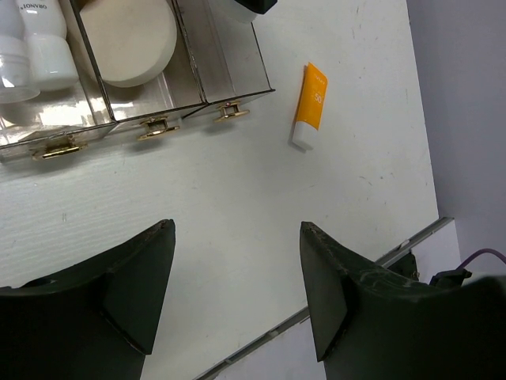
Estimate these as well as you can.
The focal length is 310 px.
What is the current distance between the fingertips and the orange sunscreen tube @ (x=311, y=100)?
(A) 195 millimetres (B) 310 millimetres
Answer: (B) 310 millimetres
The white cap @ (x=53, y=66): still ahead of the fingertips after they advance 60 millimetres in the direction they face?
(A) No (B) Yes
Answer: (B) Yes
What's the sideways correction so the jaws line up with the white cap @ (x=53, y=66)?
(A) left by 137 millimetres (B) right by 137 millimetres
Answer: (A) left by 137 millimetres
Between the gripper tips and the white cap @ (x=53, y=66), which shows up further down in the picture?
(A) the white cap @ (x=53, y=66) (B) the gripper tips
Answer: (B) the gripper tips
